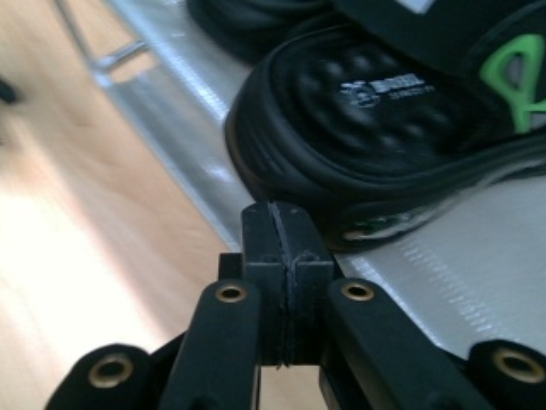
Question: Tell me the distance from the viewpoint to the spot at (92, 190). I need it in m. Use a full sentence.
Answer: From the lens, the spot at (92, 190) is about 0.325 meters away.

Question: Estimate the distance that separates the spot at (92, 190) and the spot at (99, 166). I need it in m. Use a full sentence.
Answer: The spot at (99, 166) lies at a distance from the spot at (92, 190) of about 0.025 meters.

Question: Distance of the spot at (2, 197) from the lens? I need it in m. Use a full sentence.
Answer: The camera sees the spot at (2, 197) at a depth of 0.317 meters.

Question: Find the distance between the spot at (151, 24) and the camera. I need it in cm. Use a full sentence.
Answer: Seen from the camera, the spot at (151, 24) lies at a depth of 15.4 centimeters.

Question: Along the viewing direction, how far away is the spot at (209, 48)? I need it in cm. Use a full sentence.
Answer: The range from the camera to the spot at (209, 48) is 15.2 centimeters.

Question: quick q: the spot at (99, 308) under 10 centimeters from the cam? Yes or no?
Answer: no

